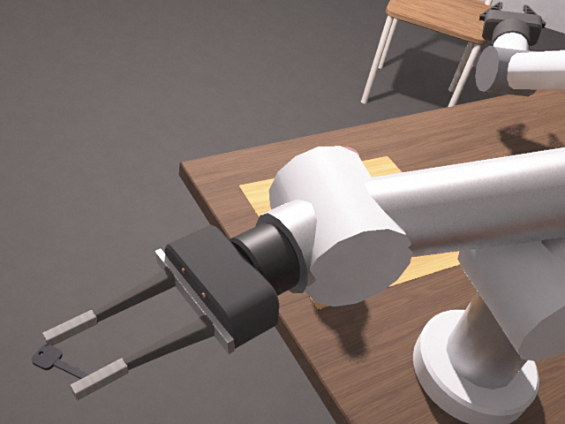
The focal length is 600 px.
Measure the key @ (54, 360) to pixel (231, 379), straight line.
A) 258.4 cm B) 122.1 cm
B
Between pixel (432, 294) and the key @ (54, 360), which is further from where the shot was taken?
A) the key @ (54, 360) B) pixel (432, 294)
B
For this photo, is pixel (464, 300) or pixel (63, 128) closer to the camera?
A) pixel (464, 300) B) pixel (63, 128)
A
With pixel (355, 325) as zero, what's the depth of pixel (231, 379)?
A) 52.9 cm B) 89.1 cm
B
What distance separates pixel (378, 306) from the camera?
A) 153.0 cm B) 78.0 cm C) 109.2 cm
B
